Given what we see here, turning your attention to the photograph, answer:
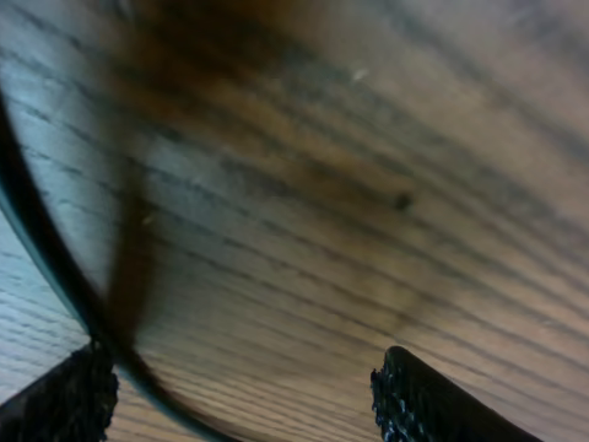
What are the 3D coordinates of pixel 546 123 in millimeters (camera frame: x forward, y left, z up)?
(73, -43, 17)

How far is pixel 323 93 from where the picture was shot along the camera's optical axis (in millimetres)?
64

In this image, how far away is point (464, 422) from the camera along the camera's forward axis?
6.4 cm

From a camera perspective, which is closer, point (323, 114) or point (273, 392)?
point (323, 114)

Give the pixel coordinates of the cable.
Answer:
(4, 204)

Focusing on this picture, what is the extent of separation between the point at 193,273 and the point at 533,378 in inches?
4.56

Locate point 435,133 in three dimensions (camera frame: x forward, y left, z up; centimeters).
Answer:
(7.1, -2.4, 1.5)

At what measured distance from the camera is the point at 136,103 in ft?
0.200

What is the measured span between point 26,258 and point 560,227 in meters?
0.114

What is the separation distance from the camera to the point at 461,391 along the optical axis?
0.073m

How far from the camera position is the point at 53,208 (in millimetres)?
72

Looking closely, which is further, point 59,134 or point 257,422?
point 257,422

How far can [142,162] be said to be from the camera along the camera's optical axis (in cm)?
6.8

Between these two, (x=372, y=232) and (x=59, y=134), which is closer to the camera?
(x=59, y=134)

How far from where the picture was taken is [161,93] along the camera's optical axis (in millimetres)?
61

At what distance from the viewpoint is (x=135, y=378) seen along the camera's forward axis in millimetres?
112

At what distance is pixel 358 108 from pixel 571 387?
0.131m

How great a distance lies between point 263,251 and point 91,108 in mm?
43
